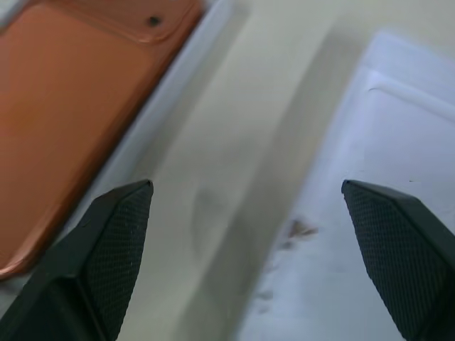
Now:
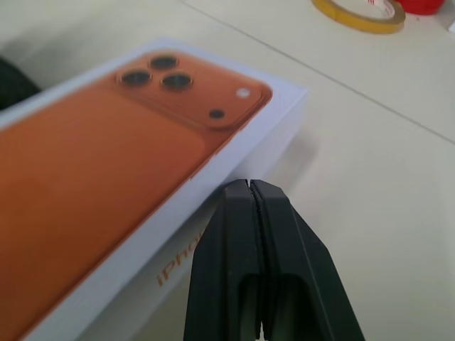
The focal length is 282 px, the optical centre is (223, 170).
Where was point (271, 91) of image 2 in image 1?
out of view
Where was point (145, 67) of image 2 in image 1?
out of view
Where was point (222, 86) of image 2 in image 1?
out of view
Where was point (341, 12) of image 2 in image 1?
out of view
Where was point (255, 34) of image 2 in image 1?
out of view
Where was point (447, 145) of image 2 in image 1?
out of view
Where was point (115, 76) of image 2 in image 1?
out of view
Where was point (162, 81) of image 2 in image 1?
out of view
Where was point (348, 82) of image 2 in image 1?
out of view
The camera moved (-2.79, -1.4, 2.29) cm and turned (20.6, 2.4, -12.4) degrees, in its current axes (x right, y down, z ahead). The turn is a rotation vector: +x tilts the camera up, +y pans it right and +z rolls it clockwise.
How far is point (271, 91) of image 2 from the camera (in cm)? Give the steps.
In image 1: out of view, so can't triangulate
Estimated depth ≈ 12.4 cm
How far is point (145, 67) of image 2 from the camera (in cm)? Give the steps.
In image 1: out of view, so can't triangulate
Estimated depth ≈ 13.4 cm
